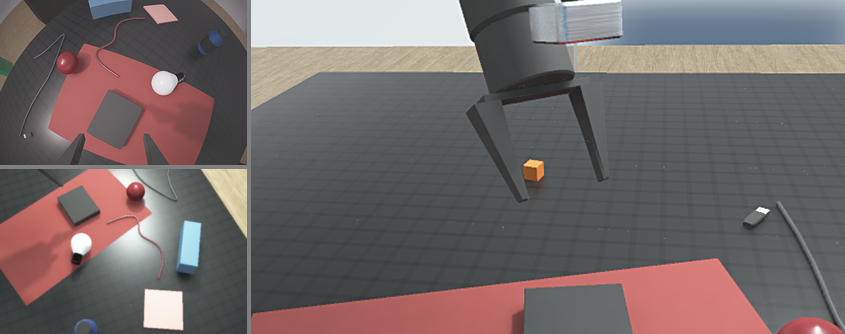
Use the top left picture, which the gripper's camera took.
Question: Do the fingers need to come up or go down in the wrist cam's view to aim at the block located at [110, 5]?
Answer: up

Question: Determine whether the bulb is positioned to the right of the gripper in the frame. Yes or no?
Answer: Yes.

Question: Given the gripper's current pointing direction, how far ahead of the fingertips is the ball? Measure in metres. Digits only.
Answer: 0.141

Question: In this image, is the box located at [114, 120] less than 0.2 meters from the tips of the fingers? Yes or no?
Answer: Yes.

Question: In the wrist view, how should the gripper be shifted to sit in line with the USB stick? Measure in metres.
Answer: 0.274 to the left and 0.119 down

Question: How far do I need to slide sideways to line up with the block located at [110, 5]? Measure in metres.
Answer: 0.023 to the left

